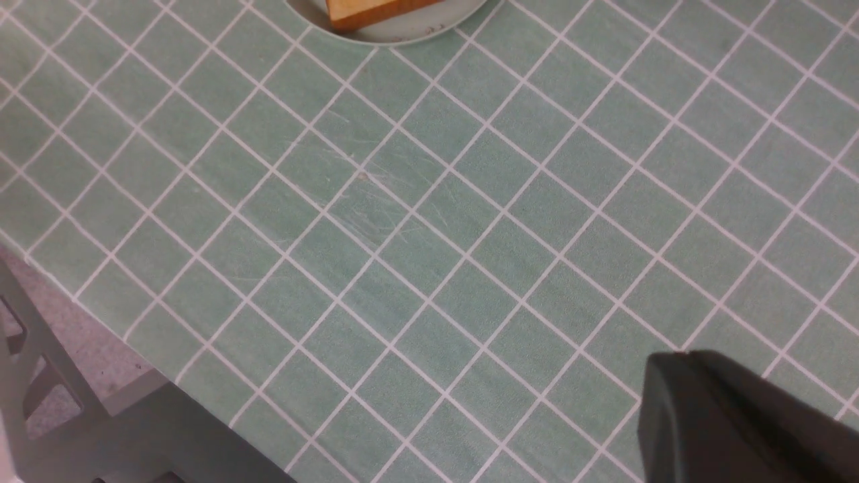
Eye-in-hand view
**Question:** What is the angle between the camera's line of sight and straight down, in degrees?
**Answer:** 12

